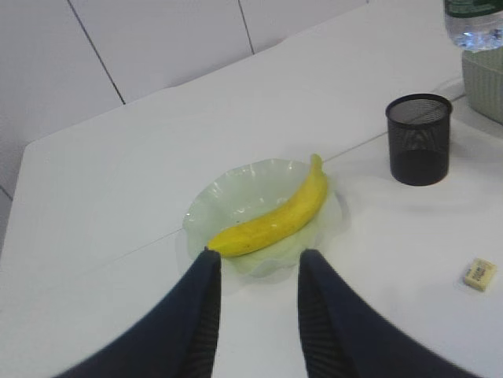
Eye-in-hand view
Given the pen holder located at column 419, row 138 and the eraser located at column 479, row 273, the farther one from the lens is the pen holder.
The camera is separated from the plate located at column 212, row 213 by 57 cm.
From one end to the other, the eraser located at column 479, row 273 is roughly 3 cm.
